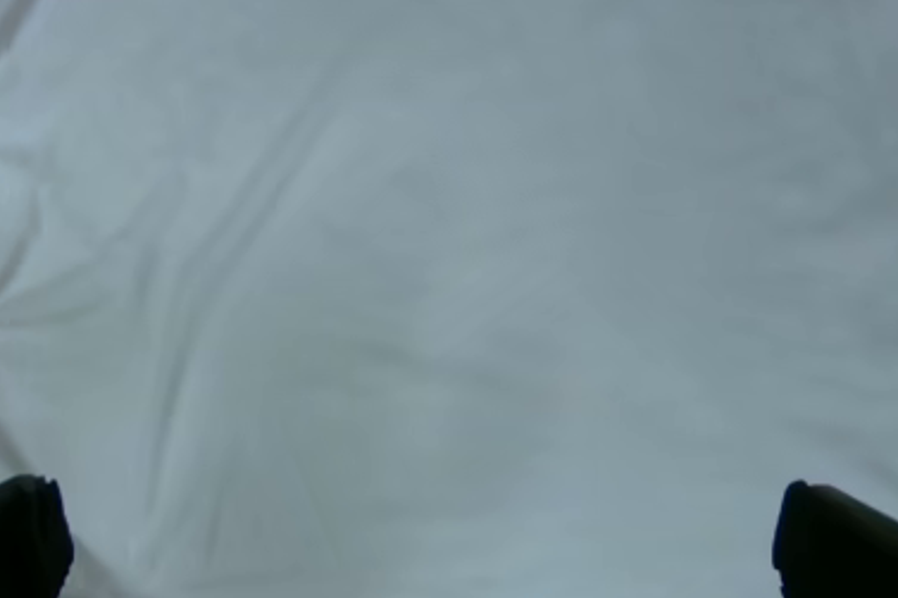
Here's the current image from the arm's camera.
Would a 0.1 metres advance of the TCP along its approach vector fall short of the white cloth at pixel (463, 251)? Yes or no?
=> yes
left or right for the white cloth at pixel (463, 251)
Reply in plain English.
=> Compared with the jaws, the white cloth at pixel (463, 251) is off to the right.
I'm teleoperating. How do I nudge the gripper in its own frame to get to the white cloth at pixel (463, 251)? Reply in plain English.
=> In the end effector's own frame, reaching the white cloth at pixel (463, 251) takes a move of 0.017 metres to the right, 0.081 metres down and 0.243 metres forward.
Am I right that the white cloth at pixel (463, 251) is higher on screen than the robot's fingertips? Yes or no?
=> Yes.
